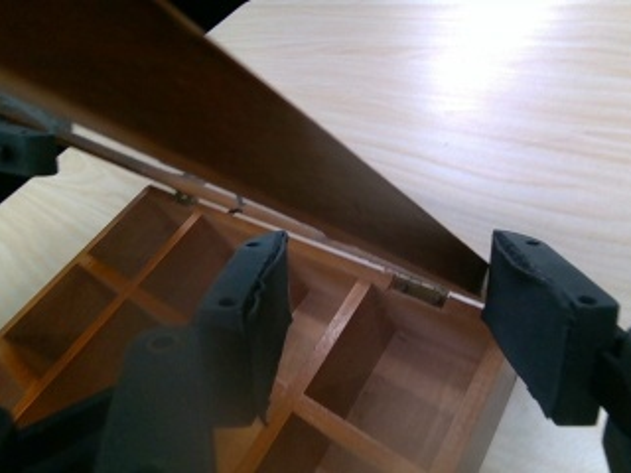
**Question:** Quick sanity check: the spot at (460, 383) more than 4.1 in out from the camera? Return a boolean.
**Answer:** true

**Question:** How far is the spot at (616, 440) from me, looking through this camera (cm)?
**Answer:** Roughly 6.2 cm from the viewpoint.

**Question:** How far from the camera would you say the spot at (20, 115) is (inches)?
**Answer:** Looks like 10.7 in.

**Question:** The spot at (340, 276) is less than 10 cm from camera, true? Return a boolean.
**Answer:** false

